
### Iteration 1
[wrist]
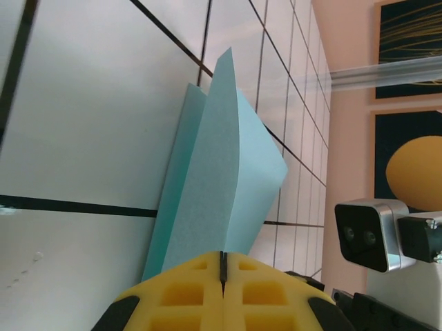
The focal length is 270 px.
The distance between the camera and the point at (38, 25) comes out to 9.4 cm.

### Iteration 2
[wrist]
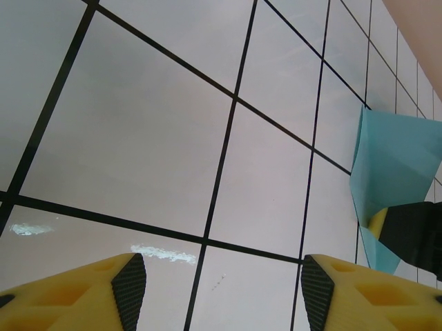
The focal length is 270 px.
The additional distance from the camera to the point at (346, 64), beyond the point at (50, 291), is 24.6 cm.
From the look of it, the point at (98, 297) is 6.4 cm from the camera.
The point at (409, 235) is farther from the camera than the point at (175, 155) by 8.9 cm.
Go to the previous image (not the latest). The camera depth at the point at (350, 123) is 72.7 cm.
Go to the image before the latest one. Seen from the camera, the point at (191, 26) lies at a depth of 17.2 cm.
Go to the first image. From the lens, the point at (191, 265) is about 8.1 cm away.
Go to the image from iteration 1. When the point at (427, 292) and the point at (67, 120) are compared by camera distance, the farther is the point at (427, 292).
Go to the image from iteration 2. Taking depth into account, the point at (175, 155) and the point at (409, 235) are 22.9 cm apart.
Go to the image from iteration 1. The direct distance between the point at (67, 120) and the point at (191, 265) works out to 7.2 cm.
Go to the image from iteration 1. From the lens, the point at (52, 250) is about 9.9 cm away.
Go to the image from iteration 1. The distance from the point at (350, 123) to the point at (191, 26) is 66.5 cm.
